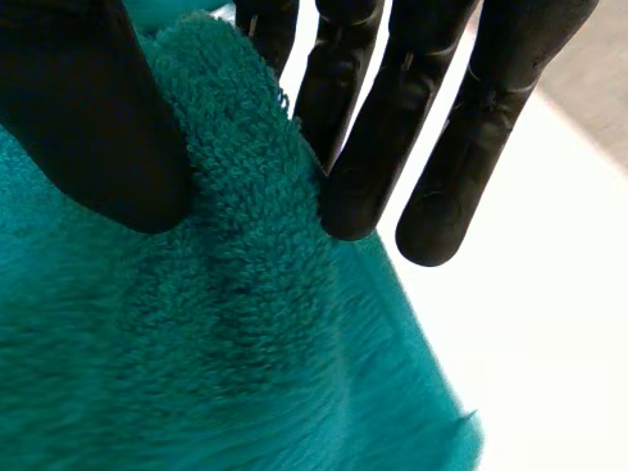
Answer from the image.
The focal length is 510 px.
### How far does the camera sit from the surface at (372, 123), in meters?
Roughly 0.127 meters

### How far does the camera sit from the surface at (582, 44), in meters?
Roughly 0.589 meters

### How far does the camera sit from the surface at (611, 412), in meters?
Roughly 0.267 meters

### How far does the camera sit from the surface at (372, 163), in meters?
Roughly 0.124 meters

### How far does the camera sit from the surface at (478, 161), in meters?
Roughly 0.121 meters

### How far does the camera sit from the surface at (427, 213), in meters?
Roughly 0.120 meters

